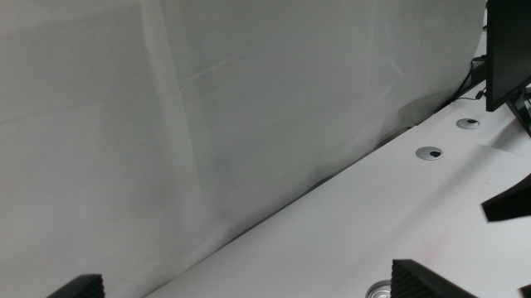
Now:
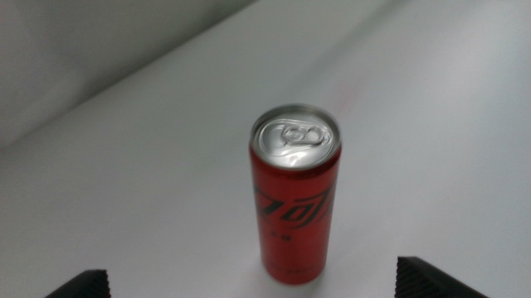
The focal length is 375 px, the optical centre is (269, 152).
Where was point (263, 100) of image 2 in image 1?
[366, 251]
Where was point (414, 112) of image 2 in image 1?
[490, 275]
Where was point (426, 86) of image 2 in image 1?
[500, 253]
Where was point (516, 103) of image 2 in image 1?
out of view
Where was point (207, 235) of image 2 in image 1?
out of view
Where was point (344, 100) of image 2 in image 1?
[432, 258]
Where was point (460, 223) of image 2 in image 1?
out of view
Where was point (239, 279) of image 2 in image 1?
out of view
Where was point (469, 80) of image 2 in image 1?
out of view
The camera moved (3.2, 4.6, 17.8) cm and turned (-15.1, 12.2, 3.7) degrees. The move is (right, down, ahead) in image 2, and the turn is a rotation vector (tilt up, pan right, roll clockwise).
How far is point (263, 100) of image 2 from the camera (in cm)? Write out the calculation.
Match in image 1: (366, 251)
Lens distortion: small
Without the rotation = (366, 251) rotated by (15.1, -12.2, -3.7) degrees = (285, 145)
Parallax in y = 145 - 100 = 45 px
Pixels from centre = 145 - 152 = -7 px
Depth = (focal length * move down - pixels from centre * move ahead) / parallax = (375 * 4.6 - (-7) * 17.8) / 45 = (1725 - (-124.6)) / 45 = 1849.6 / 45 = 41.1 cm
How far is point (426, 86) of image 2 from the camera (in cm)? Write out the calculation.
Match in image 1: (500, 253)
Lens distortion: small
Without the rotation = (500, 253) rotated by (15.1, -12.2, -3.7) degrees = (399, 136)
Parallax in y = 136 - 86 = 50 px
Pixels from centre = 136 - 152 = -16 px
Depth = (focal length * move down - pixels from centre * move ahead) / parallax = (375 * 4.6 - (-16) * 17.8) / 50 = (1725 - (-284.8)) / 50 = 2009.8 / 50 = 40.2 cm
